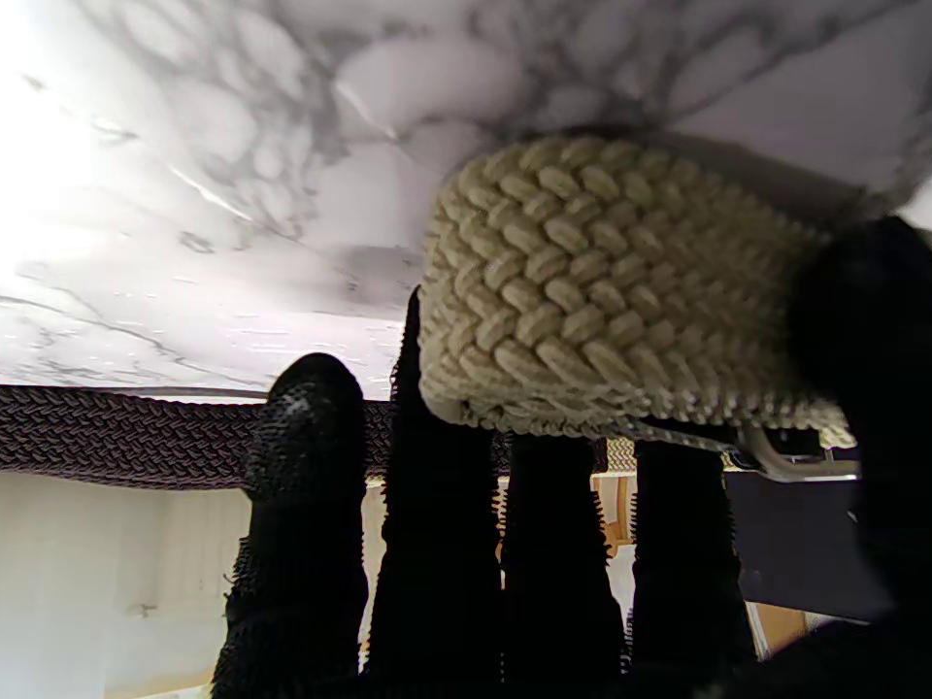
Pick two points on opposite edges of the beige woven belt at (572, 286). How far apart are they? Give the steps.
Real size ≈ 5.4 cm
Opposite edges: (424, 274), (788, 304)
Size in the image = √((788 - 424)² + (304 - 274)²) = 365 px
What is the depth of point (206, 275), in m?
0.105
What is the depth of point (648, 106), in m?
0.065
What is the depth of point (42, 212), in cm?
8.0
